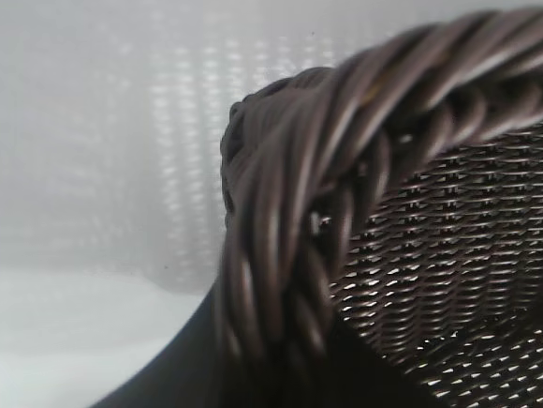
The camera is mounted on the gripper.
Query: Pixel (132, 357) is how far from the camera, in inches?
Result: 9.6
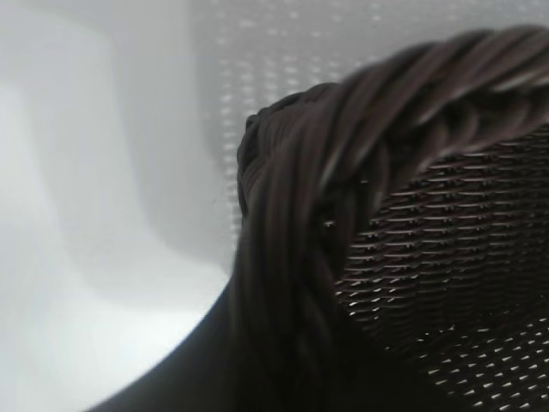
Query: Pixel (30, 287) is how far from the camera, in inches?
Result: 8.1
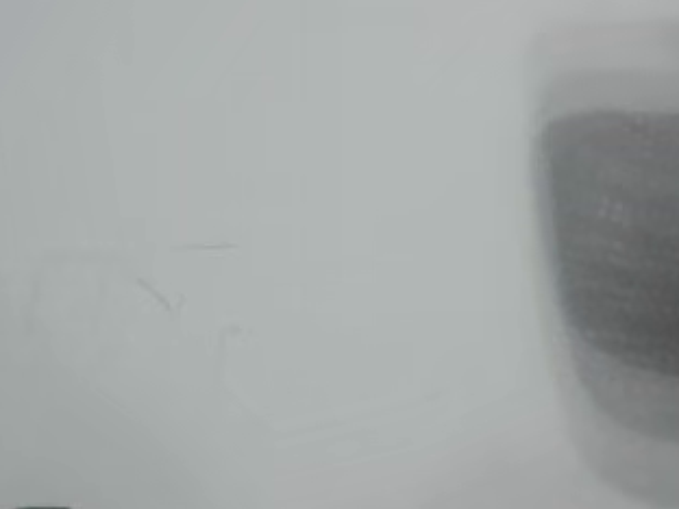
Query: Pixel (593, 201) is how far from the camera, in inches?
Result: 19.1
